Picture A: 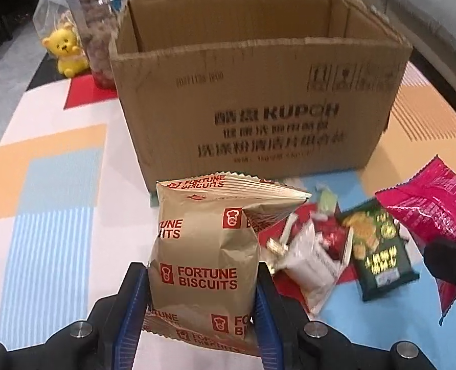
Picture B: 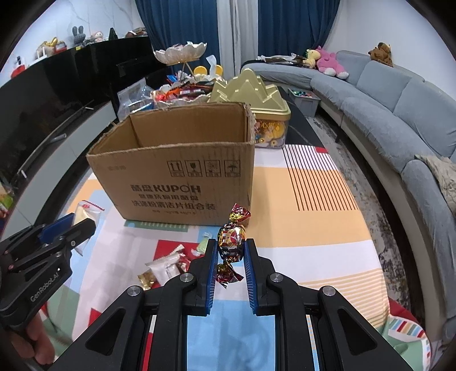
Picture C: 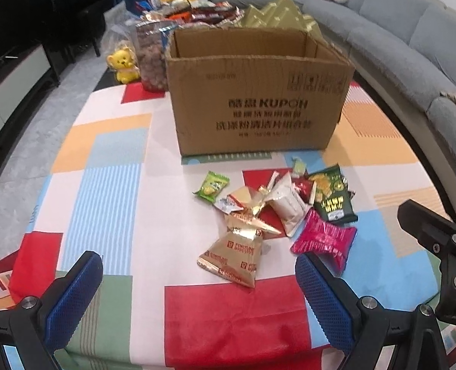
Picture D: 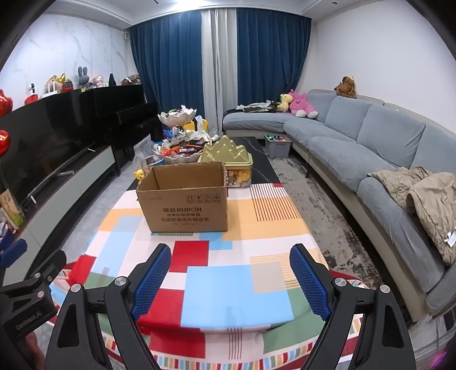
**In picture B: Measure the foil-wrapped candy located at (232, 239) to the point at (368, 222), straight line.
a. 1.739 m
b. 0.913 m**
b

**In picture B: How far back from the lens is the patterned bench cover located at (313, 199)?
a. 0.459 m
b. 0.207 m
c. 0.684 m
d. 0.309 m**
d

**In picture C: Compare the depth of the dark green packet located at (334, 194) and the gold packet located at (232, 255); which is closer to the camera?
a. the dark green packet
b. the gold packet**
b

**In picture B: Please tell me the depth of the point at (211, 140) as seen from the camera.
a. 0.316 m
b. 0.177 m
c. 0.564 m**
a

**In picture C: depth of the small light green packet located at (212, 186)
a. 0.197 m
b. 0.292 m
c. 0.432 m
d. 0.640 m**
b

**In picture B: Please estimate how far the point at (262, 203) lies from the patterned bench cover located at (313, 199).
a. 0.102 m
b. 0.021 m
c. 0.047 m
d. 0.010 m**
a

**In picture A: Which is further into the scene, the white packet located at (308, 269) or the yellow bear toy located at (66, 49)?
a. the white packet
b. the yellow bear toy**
b

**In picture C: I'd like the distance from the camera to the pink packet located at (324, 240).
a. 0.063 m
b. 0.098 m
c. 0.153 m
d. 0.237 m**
d

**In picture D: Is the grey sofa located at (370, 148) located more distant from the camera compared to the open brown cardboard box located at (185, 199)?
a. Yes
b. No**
a

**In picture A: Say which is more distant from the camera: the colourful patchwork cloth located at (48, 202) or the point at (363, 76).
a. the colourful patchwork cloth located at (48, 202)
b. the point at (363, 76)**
a

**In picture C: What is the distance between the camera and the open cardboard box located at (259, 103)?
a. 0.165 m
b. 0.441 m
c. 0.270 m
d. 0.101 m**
c

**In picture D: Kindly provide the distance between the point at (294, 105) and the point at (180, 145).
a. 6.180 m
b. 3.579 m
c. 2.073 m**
c

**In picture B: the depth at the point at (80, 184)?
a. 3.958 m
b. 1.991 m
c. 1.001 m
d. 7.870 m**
c

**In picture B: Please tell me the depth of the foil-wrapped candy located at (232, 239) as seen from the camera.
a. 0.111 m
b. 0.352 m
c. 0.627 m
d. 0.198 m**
a

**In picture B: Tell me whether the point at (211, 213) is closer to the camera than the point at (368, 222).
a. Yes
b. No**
a

